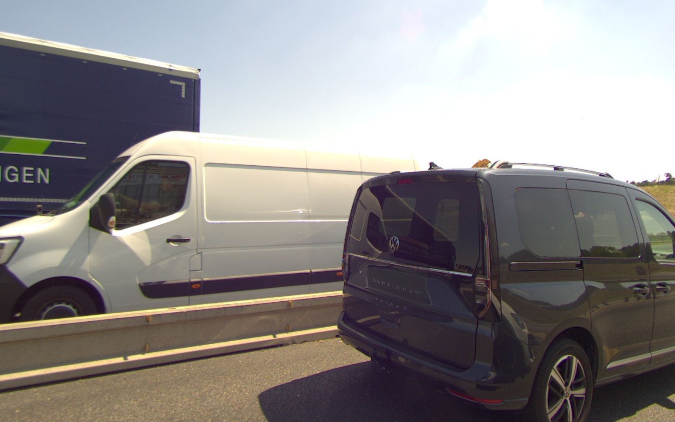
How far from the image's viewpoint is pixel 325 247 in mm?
2014

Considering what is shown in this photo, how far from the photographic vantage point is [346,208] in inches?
79.5

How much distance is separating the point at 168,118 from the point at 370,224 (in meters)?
6.50

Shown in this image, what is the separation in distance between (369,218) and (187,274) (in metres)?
3.41

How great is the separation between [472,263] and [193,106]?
6.74 meters

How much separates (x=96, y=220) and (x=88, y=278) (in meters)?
0.99

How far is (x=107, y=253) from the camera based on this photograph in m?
4.37

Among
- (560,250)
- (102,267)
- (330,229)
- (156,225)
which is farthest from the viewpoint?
(156,225)

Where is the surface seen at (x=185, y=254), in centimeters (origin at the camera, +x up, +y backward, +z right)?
(-49, -479, -177)

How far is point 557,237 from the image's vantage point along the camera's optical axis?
2918 mm

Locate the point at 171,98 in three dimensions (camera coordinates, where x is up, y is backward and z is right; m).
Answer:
(1.98, -7.49, -3.03)

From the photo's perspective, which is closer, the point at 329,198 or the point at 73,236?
the point at 329,198

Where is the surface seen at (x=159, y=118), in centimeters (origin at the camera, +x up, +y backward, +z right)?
(160, -740, -322)

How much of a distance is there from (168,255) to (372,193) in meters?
3.35

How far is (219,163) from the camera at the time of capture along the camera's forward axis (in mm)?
5068

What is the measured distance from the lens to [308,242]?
201cm

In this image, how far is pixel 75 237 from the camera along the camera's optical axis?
14.9 feet

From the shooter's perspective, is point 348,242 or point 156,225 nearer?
point 348,242

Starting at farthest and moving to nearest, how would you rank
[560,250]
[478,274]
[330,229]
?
[560,250], [478,274], [330,229]

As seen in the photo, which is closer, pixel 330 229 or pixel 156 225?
pixel 330 229

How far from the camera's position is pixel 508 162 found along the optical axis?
310 centimetres

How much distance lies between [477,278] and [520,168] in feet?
3.36

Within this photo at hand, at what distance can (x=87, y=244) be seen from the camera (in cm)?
467
